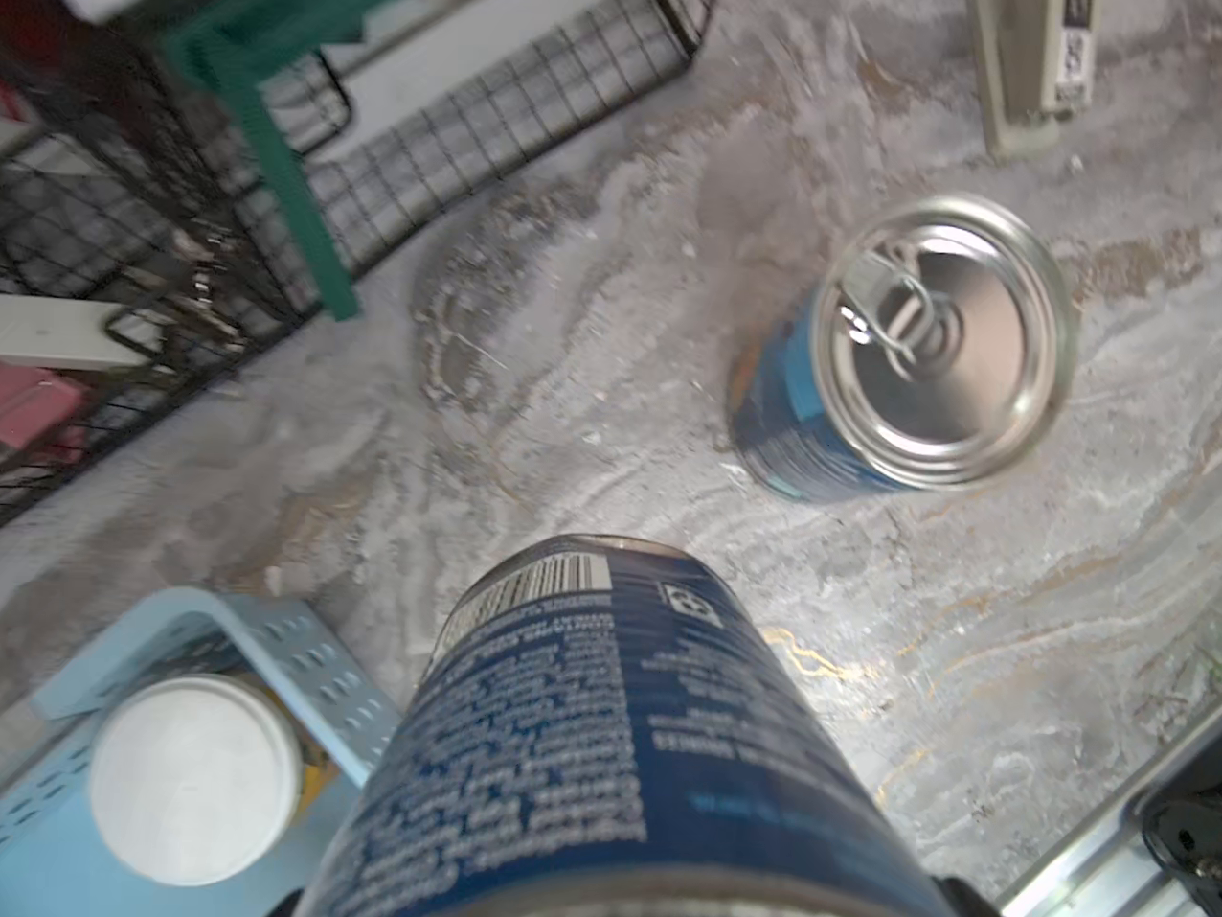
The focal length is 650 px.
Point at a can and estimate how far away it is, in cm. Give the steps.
Position in the image: (906, 386)
Opposite edges: (819, 284), (1012, 463)
Span in pixels = sqrt((1012 - 819)^2 + (463 - 284)^2) = 263 px
Actual span: about 7.9 cm
Depth = focal length * actual span / span in pixels = 650 * 7.9 / 263 = 19.5 cm
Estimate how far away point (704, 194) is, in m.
0.301
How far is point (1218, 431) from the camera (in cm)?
32.2
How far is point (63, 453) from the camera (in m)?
0.270
